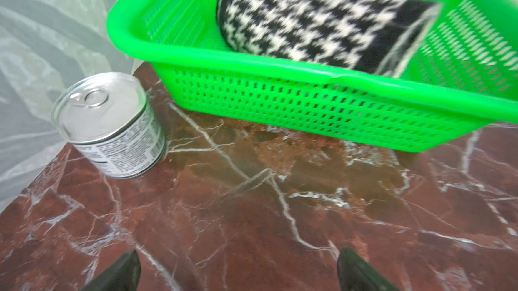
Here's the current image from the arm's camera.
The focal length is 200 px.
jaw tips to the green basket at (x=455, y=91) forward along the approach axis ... 2.7 in
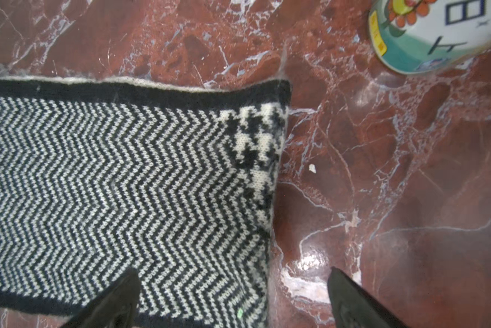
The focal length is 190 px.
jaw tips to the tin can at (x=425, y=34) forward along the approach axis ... 3.2 in
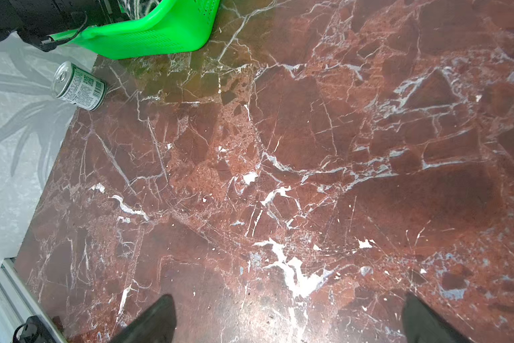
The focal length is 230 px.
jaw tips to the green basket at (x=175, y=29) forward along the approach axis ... 13.3 in
